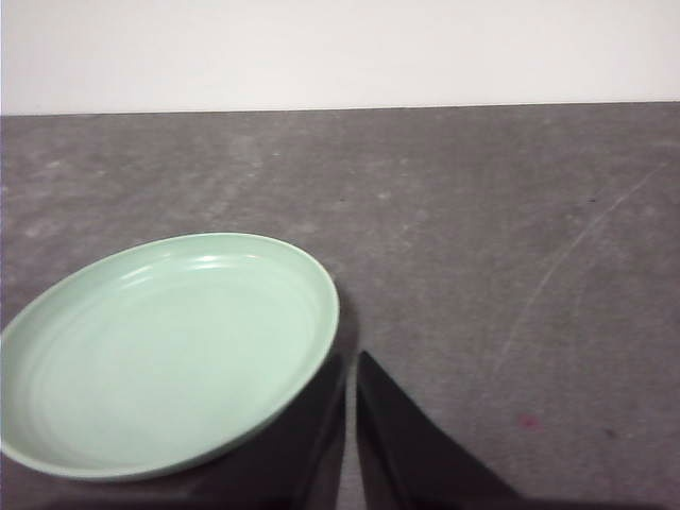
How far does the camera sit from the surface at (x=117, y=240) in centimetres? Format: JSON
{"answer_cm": 42.2}
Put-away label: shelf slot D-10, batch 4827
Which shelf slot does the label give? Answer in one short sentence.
The label gives shelf slot D-10.
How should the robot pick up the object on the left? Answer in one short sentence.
Grip it gently by the rim and keep it level while lifting.
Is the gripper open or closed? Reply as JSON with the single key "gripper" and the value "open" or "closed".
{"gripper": "closed"}
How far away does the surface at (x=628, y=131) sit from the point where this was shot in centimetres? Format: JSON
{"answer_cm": 56.1}
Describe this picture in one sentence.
A shallow pale green plate sits empty on a dark grey, scuffed surface, with a plain white background behind it.
